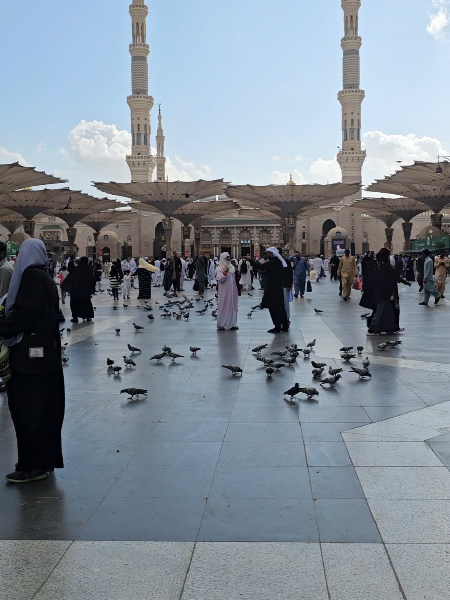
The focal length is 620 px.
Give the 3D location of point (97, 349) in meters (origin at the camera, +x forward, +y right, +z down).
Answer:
(8.71, -1.78, 0.69)

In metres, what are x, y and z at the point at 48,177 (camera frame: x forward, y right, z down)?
(31.77, -8.98, -6.26)

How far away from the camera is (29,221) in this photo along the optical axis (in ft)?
132

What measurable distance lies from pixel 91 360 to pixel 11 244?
2337 centimetres

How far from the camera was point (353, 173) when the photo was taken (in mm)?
67062

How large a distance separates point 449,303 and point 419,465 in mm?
12536

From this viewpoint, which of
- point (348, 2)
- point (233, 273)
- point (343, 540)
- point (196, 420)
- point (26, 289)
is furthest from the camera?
point (348, 2)

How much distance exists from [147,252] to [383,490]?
6679 cm

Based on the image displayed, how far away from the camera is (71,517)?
3037mm

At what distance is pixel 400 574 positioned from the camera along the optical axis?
243 centimetres

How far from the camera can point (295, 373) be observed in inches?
263

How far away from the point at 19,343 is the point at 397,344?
603 cm

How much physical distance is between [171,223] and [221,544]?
131 ft

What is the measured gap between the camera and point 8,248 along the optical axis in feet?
87.4

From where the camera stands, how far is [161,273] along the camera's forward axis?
30406 mm

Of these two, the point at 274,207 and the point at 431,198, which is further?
the point at 274,207

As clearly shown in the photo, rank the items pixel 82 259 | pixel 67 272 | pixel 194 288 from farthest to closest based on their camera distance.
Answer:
pixel 194 288, pixel 67 272, pixel 82 259

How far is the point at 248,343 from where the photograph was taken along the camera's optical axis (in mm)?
8969

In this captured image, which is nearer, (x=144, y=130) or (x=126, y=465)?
(x=126, y=465)

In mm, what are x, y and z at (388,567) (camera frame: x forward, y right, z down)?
(2486, 652, 1066)

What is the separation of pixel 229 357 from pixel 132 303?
1025 centimetres

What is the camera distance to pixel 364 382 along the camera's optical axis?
6.11m

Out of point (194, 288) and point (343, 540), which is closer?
point (343, 540)
